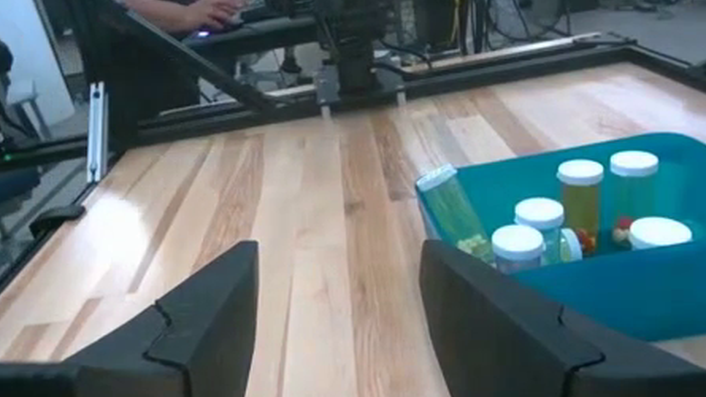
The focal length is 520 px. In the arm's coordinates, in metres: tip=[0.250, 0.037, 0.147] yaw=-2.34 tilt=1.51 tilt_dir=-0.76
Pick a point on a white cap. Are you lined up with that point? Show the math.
White cap: at (656, 232)
Spot straight below the gripper: below the picture
Offset right in the picture ≈ 0.162 m
Offset up in the picture ≈ 0.136 m
Picture right, in the arm's axes = (cos(yaw), sin(yaw)) = (cos(-2.34), sin(-2.34)) = (-0.696, -0.718)
Picture up, in the arm's axes = (-sin(yaw), cos(yaw)) = (0.718, -0.696)
Move = offset right · picture right + offset up · picture up = 0.162 · (-0.696, -0.718) + 0.136 · (0.718, -0.696) = (-0.015, -0.211) m
New position = tip + move = (0.250, 0.037) + (-0.015, -0.211) = (0.235, -0.174) m
Length of the move = √((-0.015)² + (-0.211)²) = 0.212 m
Lined up (within 0.02 m)? 0.212 ≥ 0.02, so no
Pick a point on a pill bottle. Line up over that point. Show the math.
Pill bottle: at (517, 240)
Spot straight below the gripper: below the picture
Offset right in the picture ≈ 0.096 m
Offset up in the picture ≈ 0.147 m
Picture right, in the arm's axes = (cos(yaw), sin(yaw)) = (cos(-2.34), sin(-2.34)) = (-0.696, -0.718)
Picture up, in the arm's axes = (-sin(yaw), cos(yaw)) = (0.718, -0.696)
Move = offset right · picture right + offset up · picture up = 0.096 · (-0.696, -0.718) + 0.147 · (0.718, -0.696) = (0.039, -0.171) m
New position = tip + move = (0.250, 0.037) + (0.039, -0.171) = (0.289, -0.134) m
Length of the move = √(0.039² + (-0.171)²) = 0.175 m
Lined up before moving (within 0.02 m)? 0.175 ≥ 0.02, so no
